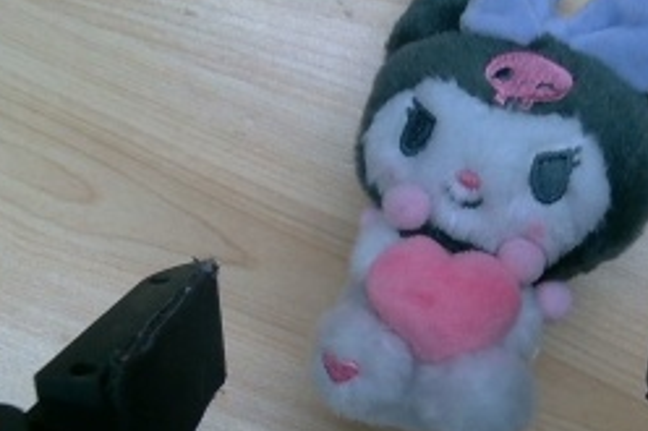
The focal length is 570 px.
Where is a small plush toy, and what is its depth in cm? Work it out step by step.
Position in the image: (536, 105)
Edges: (366, 109), (599, 259)
Span in the image = √((599 − 366)² + (259 − 109)²) = 277 px
Actual span ≈ 6.3 cm
Depth = focal length × actual span ÷ span in the image = 570 × 6.3 ÷ 277 = 13.0 cm
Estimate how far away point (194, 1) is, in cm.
16.7
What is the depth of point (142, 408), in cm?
7.0
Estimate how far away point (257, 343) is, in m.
0.161
